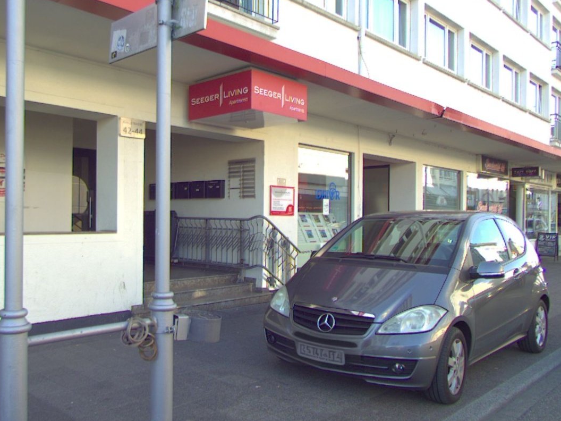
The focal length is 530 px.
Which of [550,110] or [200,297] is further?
[550,110]

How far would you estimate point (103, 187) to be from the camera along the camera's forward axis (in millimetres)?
6939

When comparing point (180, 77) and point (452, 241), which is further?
point (452, 241)

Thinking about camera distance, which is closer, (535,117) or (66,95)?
(66,95)

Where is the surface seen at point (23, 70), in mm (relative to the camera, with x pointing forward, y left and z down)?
(2094, 1087, -573)

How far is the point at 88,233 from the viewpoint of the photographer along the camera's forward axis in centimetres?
637

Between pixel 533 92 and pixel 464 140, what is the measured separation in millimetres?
9931

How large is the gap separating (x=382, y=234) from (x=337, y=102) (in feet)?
11.0

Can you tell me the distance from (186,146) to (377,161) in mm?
6077

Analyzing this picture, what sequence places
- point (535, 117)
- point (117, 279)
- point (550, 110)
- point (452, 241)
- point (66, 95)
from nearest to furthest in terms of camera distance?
point (452, 241) < point (66, 95) < point (117, 279) < point (535, 117) < point (550, 110)

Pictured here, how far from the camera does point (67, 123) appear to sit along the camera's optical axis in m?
8.12

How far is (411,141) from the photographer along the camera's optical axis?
13.6 metres

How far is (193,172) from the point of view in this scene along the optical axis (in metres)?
10.3

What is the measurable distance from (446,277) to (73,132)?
6.20 metres

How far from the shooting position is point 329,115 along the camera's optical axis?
1072 centimetres

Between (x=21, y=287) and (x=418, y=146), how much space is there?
34.8 feet

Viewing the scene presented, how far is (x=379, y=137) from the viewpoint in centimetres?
1232

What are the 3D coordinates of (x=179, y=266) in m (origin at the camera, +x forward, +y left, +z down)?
(9.69, 1.89, 1.01)

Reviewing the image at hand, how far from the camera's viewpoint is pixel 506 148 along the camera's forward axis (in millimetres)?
16937

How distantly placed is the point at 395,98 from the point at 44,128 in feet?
19.2

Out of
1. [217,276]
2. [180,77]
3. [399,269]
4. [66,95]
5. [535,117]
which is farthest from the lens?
[535,117]

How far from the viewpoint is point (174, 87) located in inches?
110

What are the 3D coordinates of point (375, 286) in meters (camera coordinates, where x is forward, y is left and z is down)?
(4.73, -0.79, 0.62)
